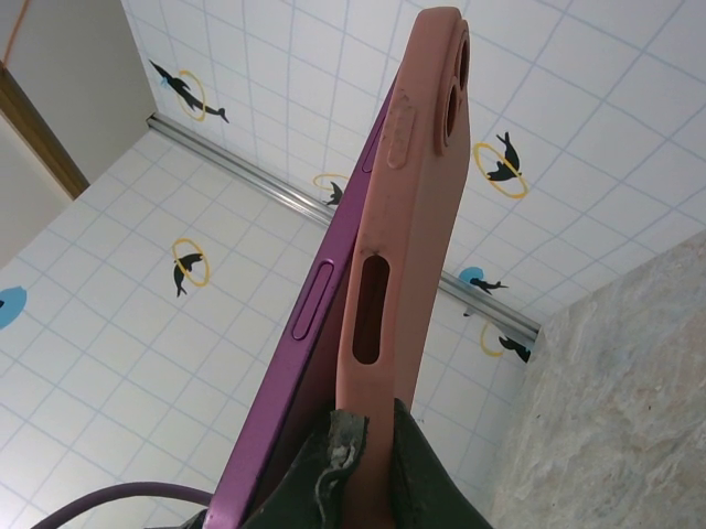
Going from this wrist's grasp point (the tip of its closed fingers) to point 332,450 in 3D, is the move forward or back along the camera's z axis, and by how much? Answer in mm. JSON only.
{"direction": "back", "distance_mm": 25}

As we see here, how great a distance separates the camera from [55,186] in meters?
2.137

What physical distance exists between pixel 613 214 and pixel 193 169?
0.808 meters

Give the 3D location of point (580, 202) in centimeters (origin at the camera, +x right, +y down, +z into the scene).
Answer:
(30.8, -8.7, 59.1)

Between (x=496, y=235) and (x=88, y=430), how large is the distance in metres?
0.762

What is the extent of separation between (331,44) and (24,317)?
2.343 ft

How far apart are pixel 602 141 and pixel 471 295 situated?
44.5cm

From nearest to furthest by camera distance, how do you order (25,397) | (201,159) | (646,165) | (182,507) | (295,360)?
(295,360), (646,165), (182,507), (25,397), (201,159)

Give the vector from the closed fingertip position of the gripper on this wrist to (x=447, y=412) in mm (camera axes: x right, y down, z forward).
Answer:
(168, 245, 720)

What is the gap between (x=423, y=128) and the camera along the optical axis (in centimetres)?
10.0

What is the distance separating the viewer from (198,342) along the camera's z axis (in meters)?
0.802

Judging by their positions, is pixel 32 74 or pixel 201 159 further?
pixel 32 74

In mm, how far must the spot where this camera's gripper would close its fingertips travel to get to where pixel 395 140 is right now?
63

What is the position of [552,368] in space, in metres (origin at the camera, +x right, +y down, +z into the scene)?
(0.316, 0.168, 0.696)

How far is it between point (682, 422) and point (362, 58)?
54.9cm

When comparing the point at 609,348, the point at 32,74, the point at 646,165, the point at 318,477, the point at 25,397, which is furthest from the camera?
the point at 32,74

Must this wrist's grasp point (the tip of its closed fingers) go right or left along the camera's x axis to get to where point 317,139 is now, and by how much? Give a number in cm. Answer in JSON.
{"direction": "left", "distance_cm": 7.3}

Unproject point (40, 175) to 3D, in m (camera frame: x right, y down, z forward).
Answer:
(-1.516, -0.428, 2.041)

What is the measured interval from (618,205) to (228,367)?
0.677 meters

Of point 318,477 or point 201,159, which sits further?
point 201,159

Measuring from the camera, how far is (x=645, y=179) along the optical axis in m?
0.515

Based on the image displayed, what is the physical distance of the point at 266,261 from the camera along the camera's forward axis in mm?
886

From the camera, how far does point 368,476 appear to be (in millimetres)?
73

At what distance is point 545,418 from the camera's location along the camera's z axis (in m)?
0.624

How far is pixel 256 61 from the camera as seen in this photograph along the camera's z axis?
2.253ft

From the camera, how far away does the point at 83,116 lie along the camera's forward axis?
193.7cm

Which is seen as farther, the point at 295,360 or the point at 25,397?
the point at 25,397
